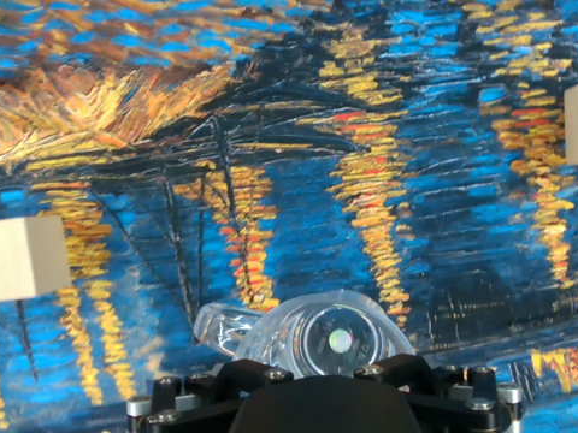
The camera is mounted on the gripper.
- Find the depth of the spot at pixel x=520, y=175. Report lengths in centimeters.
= 43.7
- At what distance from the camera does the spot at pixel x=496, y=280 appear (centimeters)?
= 44.2
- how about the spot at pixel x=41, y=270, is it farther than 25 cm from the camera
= Yep.
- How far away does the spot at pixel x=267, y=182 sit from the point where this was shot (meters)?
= 0.459
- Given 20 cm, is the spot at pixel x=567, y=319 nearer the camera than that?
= Nope.
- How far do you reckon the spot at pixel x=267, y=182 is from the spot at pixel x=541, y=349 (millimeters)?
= 268
